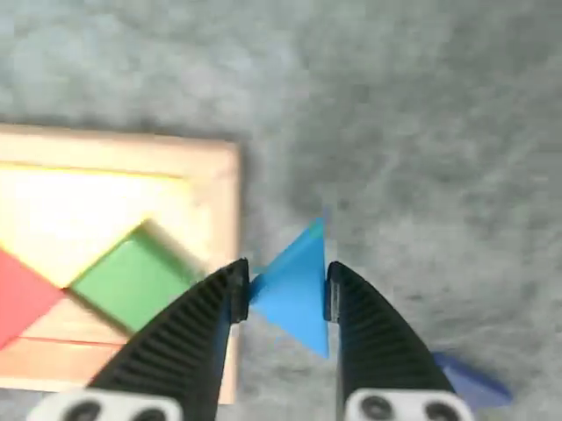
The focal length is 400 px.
Q1. From pixel (126, 129), how far is the blue triangle at (294, 290)?
A1. Around 7.4cm

Q2. Looking at this photo, what's the depth of pixel (533, 348)?
A2. Around 16.5cm

Q3. Range to pixel (199, 48)?
A3. Around 11.5cm

Q4. Which one is less deep in the scene, pixel (87, 326) or pixel (348, 29)?
A4. Pixel (348, 29)

Q5. From this vantage point, how far off is the blue triangle at (294, 290)?
A5. Around 11.5cm

Q6. Please compare pixel (355, 362) and pixel (522, 260) and say which is nearer to the camera.
A6. Pixel (355, 362)

